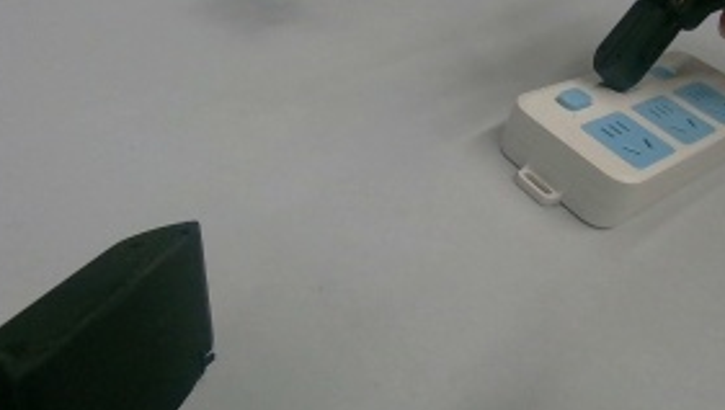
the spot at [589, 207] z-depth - 235 millimetres
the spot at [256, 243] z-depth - 209 millimetres
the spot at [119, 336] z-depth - 69 millimetres
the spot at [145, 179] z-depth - 225 millimetres
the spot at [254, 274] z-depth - 199 millimetres
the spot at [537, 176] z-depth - 251 millimetres
